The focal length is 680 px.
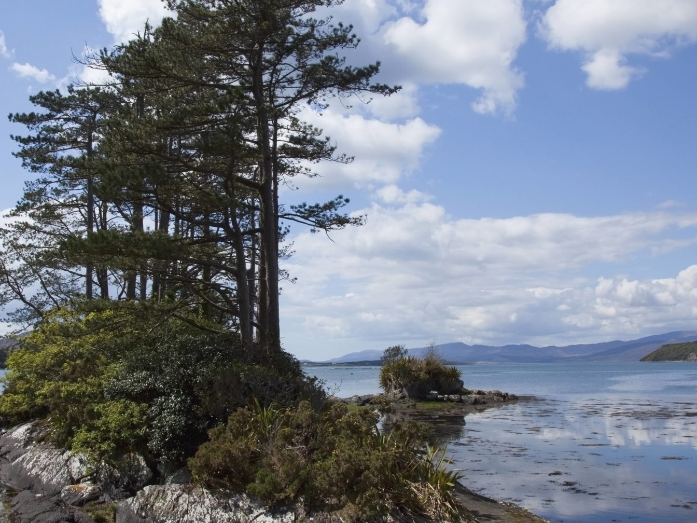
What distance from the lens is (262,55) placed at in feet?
58.5

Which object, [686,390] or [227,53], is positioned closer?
[227,53]

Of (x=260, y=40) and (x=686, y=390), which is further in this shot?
(x=686, y=390)

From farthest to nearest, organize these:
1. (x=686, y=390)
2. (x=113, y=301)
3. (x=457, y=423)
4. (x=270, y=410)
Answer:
(x=686, y=390)
(x=457, y=423)
(x=113, y=301)
(x=270, y=410)

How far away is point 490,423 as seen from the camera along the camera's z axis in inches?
1211

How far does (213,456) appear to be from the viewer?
1084cm

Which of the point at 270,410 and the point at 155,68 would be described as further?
the point at 155,68

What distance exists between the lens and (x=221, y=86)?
55.7 ft

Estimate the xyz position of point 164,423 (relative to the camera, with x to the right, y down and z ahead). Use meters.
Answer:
(-3.48, 3.07, 12.54)

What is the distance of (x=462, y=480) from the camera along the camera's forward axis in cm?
1675

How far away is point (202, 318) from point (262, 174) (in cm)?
451

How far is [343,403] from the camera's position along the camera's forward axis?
14.4 metres

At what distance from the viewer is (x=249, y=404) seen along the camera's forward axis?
12.8 meters

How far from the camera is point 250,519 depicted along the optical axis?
10106 millimetres

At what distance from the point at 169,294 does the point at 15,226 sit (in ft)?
43.2

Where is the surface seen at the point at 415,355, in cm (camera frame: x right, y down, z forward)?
(429, 614, 4524)

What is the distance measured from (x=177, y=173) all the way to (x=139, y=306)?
3539mm

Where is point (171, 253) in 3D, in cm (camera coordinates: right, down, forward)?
(-388, -18, 1453)

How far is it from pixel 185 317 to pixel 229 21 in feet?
24.6

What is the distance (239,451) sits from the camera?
10801 mm

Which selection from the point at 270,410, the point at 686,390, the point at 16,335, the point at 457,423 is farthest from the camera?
the point at 686,390

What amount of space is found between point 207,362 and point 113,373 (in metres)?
2.47

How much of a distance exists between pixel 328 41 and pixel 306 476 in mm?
12120
